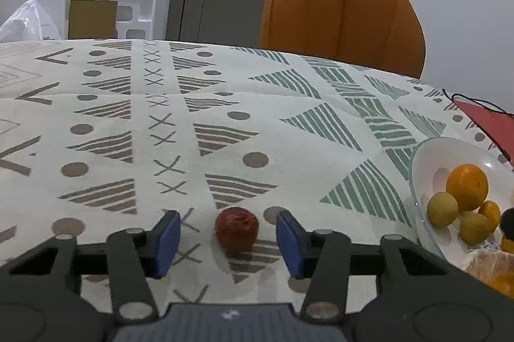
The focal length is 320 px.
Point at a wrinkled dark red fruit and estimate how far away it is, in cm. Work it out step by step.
Location: (236, 230)
Edges: (214, 232), (258, 232)
Size in the image = 258 − 214 = 44 px
Real size ≈ 2.3 cm
Distance = focal length × real size / size in the image = 320 × 2.3 / 44 = 16.7 cm
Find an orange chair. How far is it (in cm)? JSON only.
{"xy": [341, 6], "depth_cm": 66.0}
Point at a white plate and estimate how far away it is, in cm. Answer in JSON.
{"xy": [422, 165], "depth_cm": 21.8}
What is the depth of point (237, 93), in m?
0.303
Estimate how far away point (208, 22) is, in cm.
153.3
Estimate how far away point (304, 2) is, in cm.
59.0
